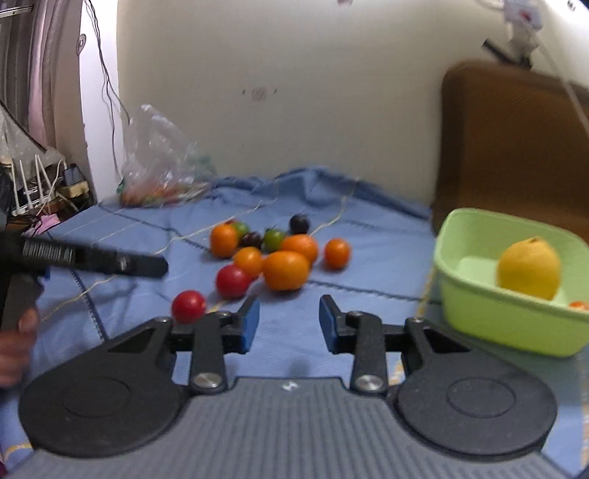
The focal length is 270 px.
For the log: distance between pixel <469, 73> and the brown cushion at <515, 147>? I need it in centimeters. About 13.8 cm
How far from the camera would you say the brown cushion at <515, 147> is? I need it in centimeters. About 30.5 cm
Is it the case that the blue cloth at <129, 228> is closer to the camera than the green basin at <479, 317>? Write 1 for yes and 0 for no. 0
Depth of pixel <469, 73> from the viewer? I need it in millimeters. About 295 mm
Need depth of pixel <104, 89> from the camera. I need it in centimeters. About 66.6 cm
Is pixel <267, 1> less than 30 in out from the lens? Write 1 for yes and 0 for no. 1
